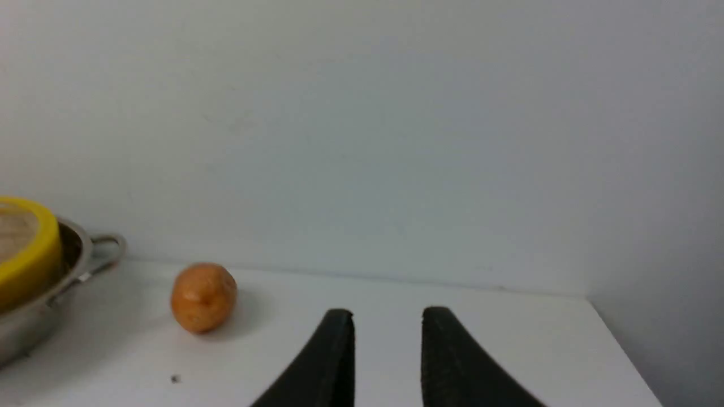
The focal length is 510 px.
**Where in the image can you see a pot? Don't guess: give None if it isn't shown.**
column 33, row 321

